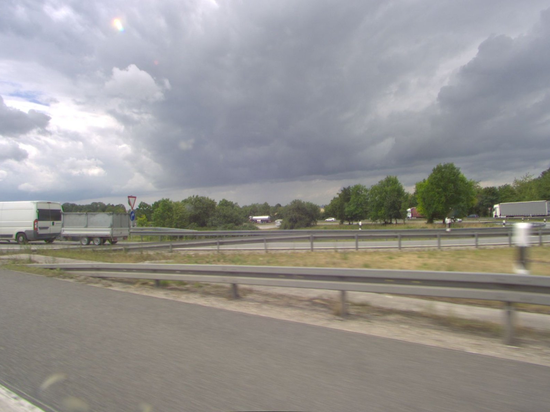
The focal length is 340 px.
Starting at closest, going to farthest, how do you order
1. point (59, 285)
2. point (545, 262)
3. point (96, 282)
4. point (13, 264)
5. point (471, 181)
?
point (59, 285)
point (96, 282)
point (13, 264)
point (545, 262)
point (471, 181)

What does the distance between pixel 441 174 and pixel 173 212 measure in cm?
5834

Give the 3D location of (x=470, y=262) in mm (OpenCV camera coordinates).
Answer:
(6340, 1776, 11044)

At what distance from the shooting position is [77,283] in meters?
7.40

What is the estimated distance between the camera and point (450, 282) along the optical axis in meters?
8.06

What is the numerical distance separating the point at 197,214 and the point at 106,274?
240 ft

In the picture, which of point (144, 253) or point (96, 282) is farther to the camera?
point (144, 253)

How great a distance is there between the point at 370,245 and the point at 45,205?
1839cm

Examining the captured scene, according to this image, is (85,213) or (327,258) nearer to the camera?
(327,258)

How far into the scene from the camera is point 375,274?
9.20 m

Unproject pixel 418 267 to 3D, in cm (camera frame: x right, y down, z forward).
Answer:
(417, 174, 989)

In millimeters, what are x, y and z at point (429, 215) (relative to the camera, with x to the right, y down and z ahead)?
(32107, 2018, 71037)

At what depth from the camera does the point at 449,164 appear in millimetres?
70097

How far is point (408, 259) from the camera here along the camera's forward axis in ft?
39.8

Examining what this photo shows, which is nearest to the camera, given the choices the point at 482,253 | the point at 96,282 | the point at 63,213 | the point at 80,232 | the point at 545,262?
the point at 96,282

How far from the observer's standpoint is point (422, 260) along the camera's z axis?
11789 mm

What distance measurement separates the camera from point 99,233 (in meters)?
18.3

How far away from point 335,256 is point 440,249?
19.4 feet

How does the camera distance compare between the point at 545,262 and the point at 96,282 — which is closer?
the point at 96,282

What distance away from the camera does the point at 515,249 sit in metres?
15.1

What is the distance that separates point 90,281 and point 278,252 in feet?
26.8

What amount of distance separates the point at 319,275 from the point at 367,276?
1244 mm

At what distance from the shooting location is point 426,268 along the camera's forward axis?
32.2 feet
